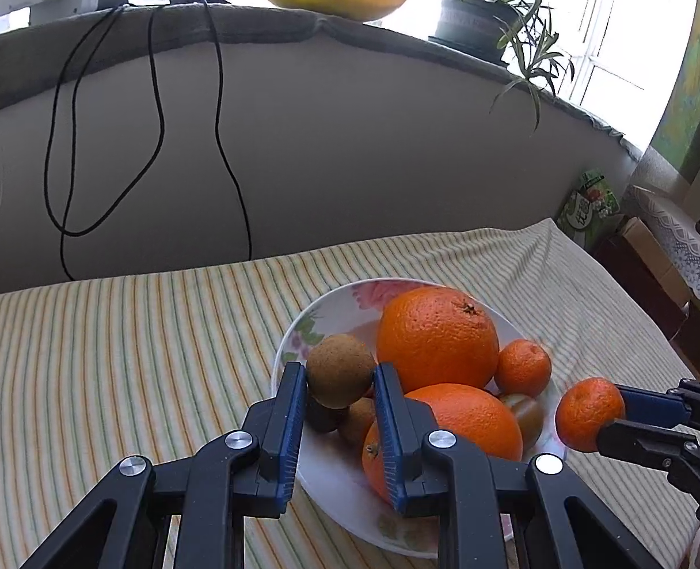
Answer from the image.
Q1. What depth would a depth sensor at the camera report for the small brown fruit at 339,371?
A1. The depth is 0.116 m.

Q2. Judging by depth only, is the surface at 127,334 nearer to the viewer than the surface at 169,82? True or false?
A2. true

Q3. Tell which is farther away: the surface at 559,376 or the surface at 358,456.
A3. The surface at 559,376, by depth.

